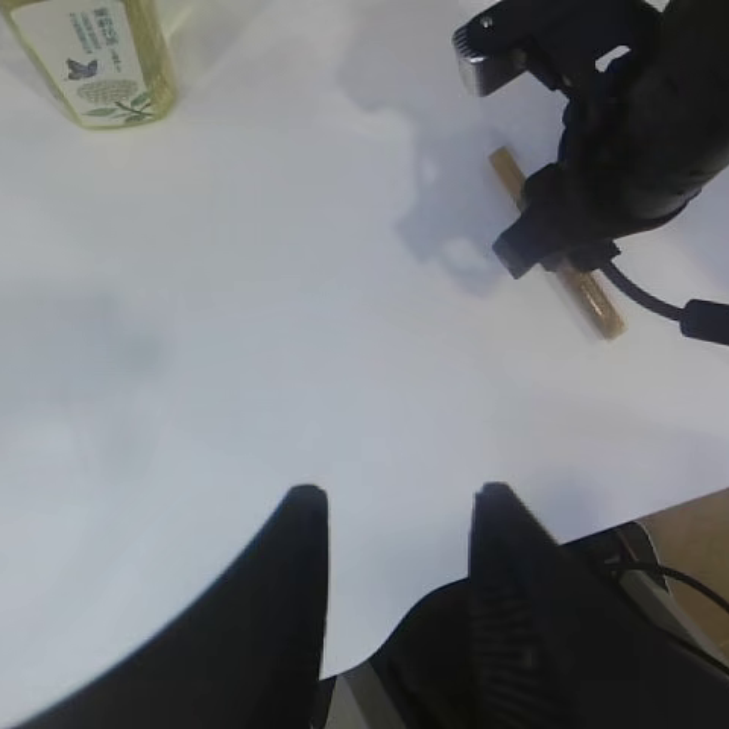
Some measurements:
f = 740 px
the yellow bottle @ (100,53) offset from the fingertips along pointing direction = 10.2 inches
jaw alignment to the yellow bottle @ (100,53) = 5.2 inches to the left, 2.8 inches up
